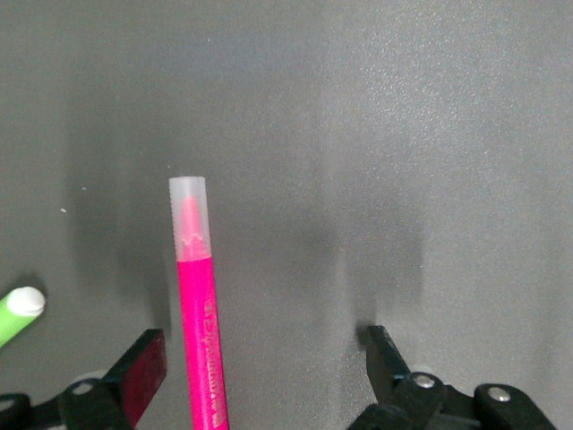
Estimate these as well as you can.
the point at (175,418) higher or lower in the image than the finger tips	lower
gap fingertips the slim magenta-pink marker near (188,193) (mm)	82
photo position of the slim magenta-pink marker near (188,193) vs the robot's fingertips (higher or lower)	higher
